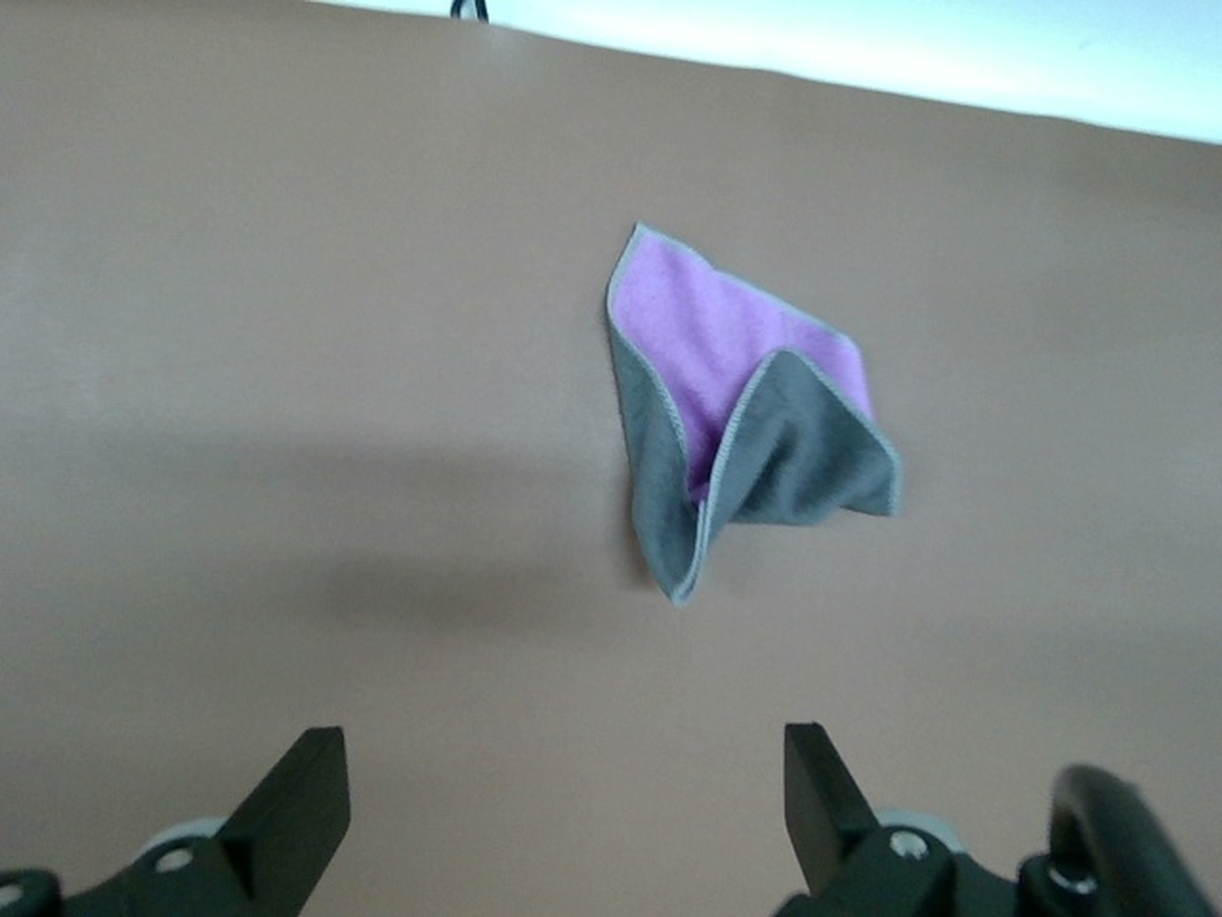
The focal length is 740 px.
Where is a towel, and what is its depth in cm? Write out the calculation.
Position in the image: (745, 396)
Edge pixels: (674, 239), (776, 521)
Apparent size = √((776 - 674)² + (521 - 239)²) = 300 px
Physical size ≈ 18.5 cm
Depth = focal length · physical size / apparent size = 740 · 18.5 / 300 = 45.6 cm
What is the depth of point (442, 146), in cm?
45.1
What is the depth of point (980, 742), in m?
0.470
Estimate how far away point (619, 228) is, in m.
0.457
